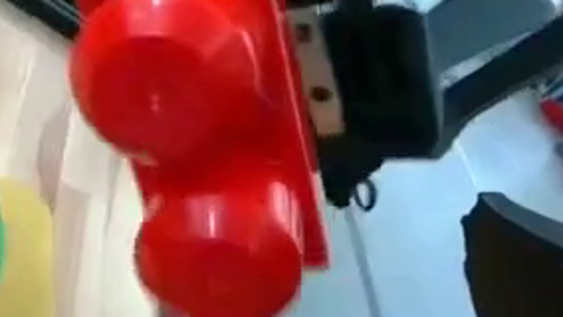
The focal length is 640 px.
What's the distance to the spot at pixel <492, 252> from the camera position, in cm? Approximately 10.3 cm.
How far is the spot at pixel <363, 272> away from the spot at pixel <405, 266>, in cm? Approximately 38.5 cm.
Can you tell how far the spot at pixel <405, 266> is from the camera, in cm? Approximately 306.0 cm.
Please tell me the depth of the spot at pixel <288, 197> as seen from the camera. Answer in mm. Approximately 105 mm.
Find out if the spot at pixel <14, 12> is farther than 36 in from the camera No.
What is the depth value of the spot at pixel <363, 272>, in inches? Approximately 108.0 in.
